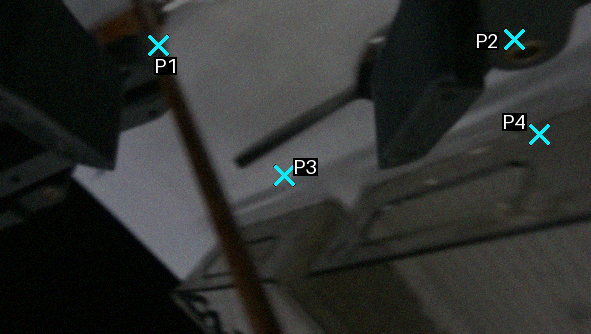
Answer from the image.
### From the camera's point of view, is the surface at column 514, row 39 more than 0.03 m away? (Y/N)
Y

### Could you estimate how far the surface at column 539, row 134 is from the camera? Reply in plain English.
The camera is 0.185 m from the surface at column 539, row 134.

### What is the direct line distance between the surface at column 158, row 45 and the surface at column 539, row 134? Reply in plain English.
~0.160 m

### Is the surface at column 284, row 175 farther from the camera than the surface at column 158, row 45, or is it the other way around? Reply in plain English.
I think the surface at column 284, row 175.

